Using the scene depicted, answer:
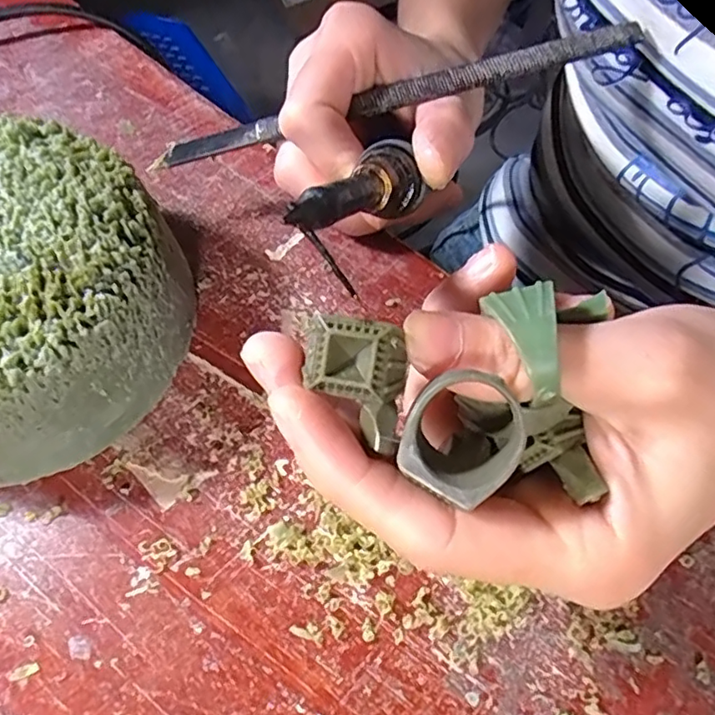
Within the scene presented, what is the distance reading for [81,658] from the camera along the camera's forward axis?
0.486ft

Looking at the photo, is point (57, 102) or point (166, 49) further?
point (166, 49)

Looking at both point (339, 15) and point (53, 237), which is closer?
point (53, 237)

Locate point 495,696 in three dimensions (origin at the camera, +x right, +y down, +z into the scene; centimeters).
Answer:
(3.5, 8.5, 15.0)

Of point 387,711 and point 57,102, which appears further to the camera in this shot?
point 57,102

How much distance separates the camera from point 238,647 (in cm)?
15.2

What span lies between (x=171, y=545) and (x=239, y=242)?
110mm

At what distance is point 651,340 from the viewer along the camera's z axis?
0.393ft

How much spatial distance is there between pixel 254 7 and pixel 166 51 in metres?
0.89

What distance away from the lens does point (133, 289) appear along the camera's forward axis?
16.0 cm

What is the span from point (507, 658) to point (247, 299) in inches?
5.33

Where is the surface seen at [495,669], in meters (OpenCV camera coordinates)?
(0.035, 0.080, 0.153)

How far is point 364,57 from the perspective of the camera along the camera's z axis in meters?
0.19

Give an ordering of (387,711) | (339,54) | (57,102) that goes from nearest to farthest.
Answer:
(387,711)
(339,54)
(57,102)

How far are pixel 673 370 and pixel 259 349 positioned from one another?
84 mm

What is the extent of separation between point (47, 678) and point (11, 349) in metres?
0.08

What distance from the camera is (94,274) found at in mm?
154

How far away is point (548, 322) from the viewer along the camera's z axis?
119mm

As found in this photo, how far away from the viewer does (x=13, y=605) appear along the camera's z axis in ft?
0.50

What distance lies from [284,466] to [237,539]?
25 mm

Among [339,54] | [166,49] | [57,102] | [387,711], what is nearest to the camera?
[387,711]

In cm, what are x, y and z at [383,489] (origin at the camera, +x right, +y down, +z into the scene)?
(0.5, 2.5, 11.4)

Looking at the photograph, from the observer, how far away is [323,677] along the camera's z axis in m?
0.15
